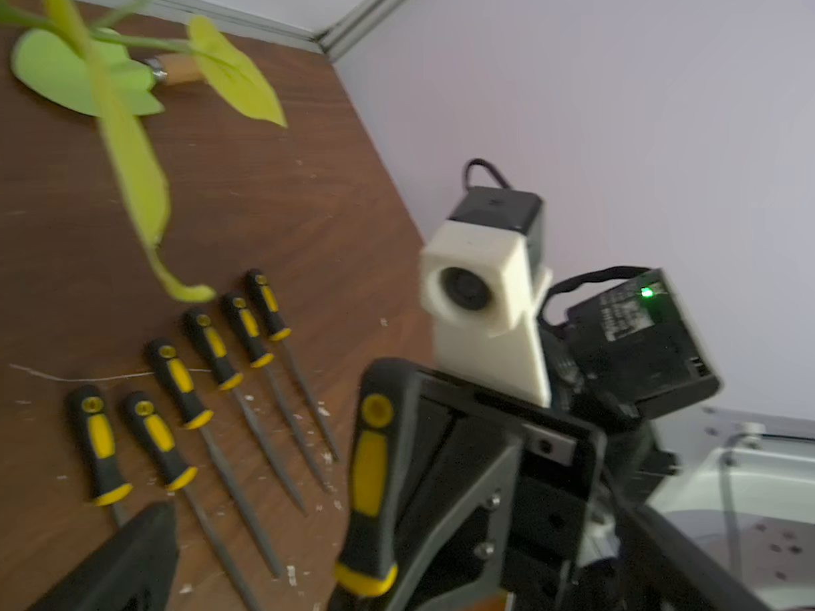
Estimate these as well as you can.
Input: Find: distance between gripper tips and the green trowel. [cm] Leave out the unit.
Output: 37.7
